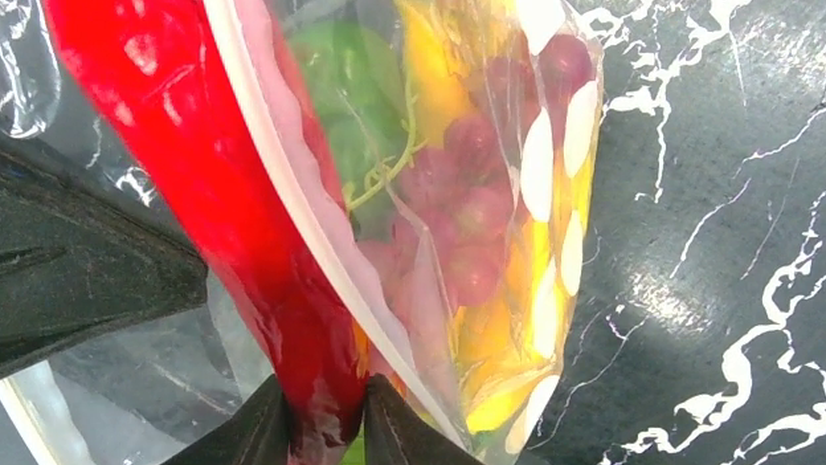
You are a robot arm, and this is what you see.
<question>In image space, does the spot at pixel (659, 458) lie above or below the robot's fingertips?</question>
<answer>Below.</answer>
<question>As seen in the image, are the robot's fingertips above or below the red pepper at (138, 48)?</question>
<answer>Below.</answer>
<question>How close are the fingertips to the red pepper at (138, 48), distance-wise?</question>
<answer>9 centimeters.</answer>
